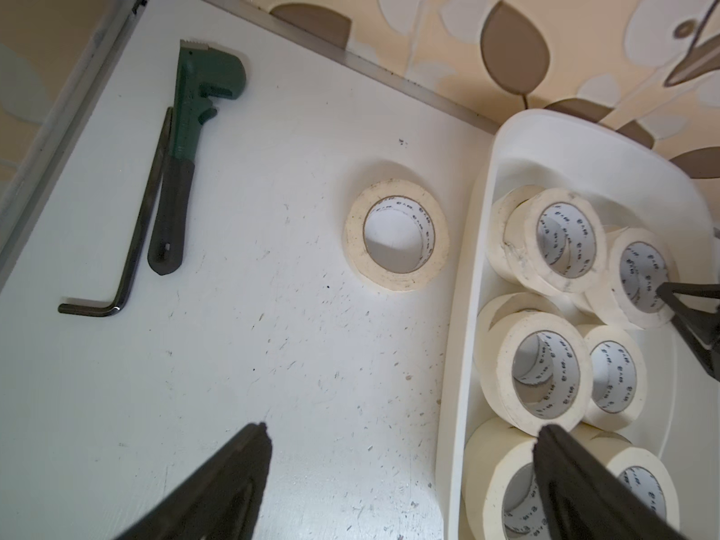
[request] Seen from the camera, in which direction would pushing the green-handled metal implement located at (211,74) sideways never bring it nearer to the hex key located at (67,308): right or left?
[reply] Right.
[request] Bucketing x into two bins where bin 0 is the right half, which does the top roll located at (553,231) fall in, column 0 or column 1?
[reply] Column 0.
[request] If the camera were focused on the hex key located at (67,308), would switching to the top roll located at (553,231) mean focusing nearer?
[reply] No.
[request] Looking through the camera, which side of the green-handled metal implement located at (211,74) does the hex key located at (67,308) sit on, right or left?
[reply] Left.
[request] Turn this picture upside down. Is the top roll located at (553,231) then on the right or left of the tape roll located at (391,199)?
[reply] Left.
[request] Which side of the photo, bottom or top, should a crop start from so that the top roll located at (553,231) disappears before the green-handled metal implement located at (211,74)?
[reply] Bottom.
